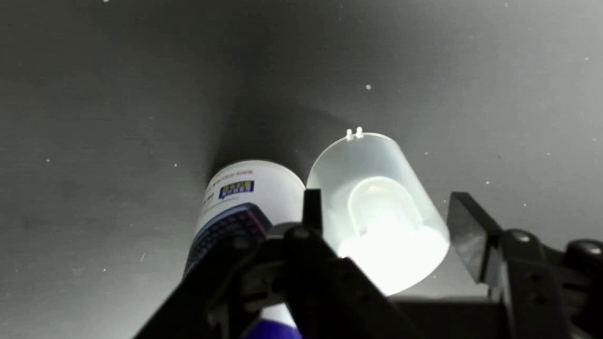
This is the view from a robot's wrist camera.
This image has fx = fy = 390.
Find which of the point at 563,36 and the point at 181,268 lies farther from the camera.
the point at 181,268
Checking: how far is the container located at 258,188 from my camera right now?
194 mm
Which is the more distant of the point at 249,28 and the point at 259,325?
the point at 249,28
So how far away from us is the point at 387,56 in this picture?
184 mm
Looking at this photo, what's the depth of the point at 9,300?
281 mm
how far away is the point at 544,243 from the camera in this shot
271 mm
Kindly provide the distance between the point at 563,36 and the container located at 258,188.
165 mm
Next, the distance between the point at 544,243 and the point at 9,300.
382 mm
